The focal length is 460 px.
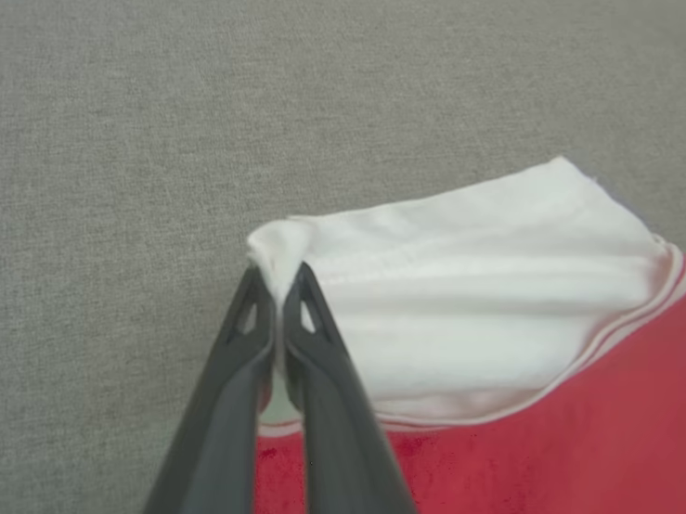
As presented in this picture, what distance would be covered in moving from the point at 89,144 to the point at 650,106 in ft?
1.054

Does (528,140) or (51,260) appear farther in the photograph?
(528,140)

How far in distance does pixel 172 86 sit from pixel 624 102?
26.3 cm

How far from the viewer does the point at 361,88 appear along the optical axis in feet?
0.787

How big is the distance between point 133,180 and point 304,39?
127mm

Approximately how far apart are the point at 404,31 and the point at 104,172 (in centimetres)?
19.1

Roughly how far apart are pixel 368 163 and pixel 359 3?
0.122 m

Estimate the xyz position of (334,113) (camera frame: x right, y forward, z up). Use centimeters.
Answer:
(-0.4, 22.8, 7.3)

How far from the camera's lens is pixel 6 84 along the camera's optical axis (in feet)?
0.604

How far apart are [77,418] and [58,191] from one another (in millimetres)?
93

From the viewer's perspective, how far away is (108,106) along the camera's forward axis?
0.194 metres

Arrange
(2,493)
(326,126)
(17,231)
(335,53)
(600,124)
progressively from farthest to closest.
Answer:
(600,124) → (335,53) → (326,126) → (17,231) → (2,493)

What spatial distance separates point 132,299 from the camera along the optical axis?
16.8 centimetres

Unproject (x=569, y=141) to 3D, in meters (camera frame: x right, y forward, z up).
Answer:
(0.121, 0.266, 0.063)

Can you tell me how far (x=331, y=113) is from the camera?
0.746ft

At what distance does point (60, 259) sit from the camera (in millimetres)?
164

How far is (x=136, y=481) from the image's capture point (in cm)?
15.0

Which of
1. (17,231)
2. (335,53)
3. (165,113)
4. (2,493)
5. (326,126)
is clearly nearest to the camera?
(2,493)

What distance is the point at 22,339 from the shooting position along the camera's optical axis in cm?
15.1

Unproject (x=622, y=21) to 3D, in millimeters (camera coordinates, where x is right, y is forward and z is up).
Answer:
(193, 340, 164)

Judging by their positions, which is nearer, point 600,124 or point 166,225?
point 166,225

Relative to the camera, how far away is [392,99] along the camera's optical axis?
242 mm

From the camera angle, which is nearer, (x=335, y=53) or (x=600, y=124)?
(x=335, y=53)
